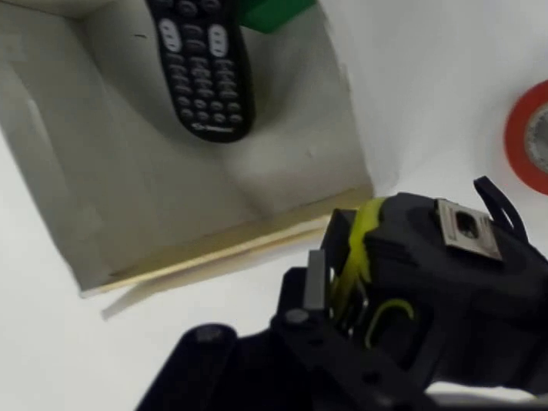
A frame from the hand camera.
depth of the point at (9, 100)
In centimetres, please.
31.2 centimeters
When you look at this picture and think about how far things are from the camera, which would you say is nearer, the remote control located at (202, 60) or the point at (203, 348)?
The point at (203, 348)
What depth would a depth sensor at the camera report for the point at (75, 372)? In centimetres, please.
45.2 centimeters
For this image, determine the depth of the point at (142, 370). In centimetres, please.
42.8 centimeters
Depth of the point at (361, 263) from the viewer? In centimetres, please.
14.8 centimeters
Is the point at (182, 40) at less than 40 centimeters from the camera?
Yes
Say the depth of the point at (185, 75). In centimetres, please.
30.9 centimeters
